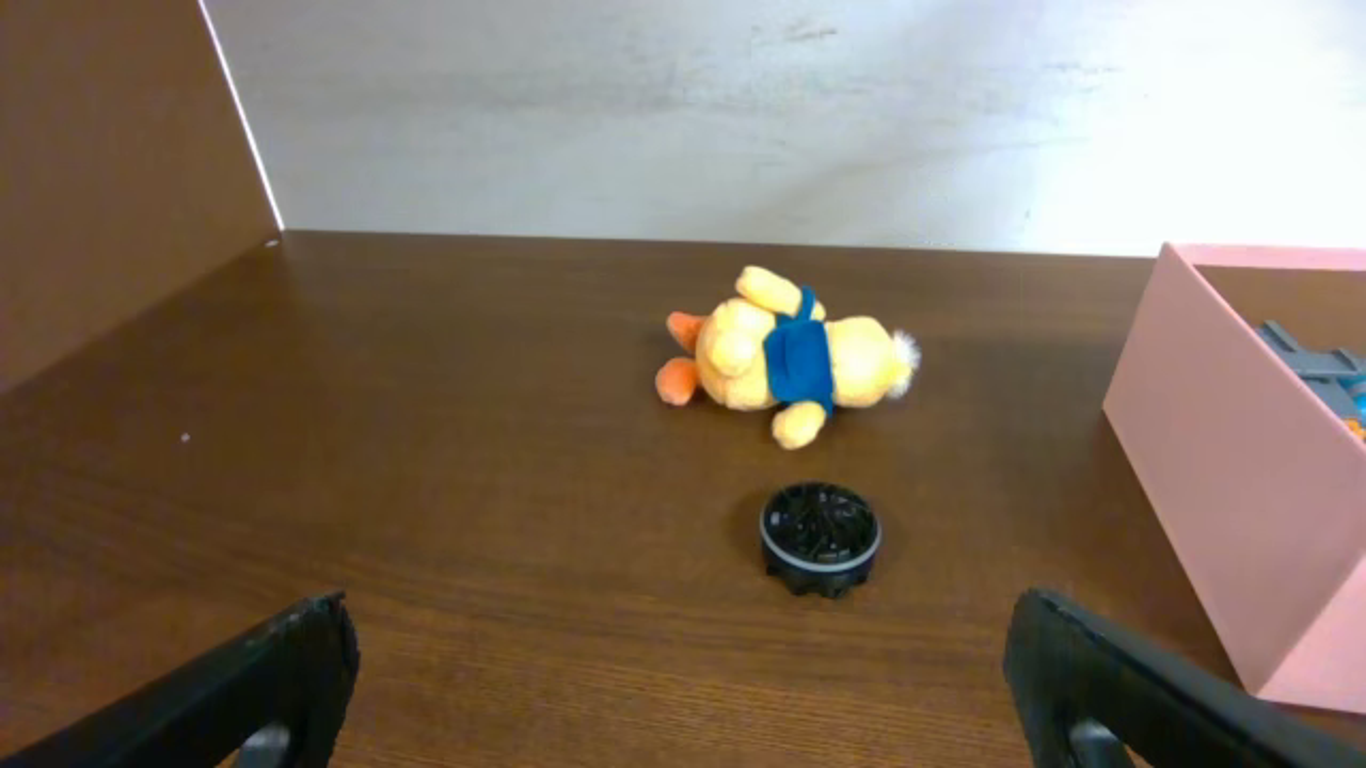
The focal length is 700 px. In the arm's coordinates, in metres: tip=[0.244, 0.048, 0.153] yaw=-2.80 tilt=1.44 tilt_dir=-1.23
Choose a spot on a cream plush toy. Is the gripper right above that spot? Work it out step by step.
Cream plush toy: at (803, 363)
Going straight down, the gripper lands: below the picture
Error right in the picture ≈ 0.060 m
Error up in the picture ≈ 0.258 m
Picture right, in the arm's axes = (cos(yaw), sin(yaw)) = (cos(-2.80), sin(-2.80)) = (-0.942, -0.335)
Picture up, in the arm's axes = (-sin(yaw), cos(yaw)) = (0.335, -0.942)
Move = error right * picture right + error up * picture up = 0.060 * (-0.942, -0.335) + 0.258 * (0.335, -0.942) = (0.030, -0.263) m
New position = tip + move = (0.244, 0.048) + (0.030, -0.263) = (0.274, -0.215) m
Distance to move = sqrt(0.030^2 + (-0.263)^2) = 0.265 m
Lined up (within 0.02 m)? 0.265 >= 0.02, so no
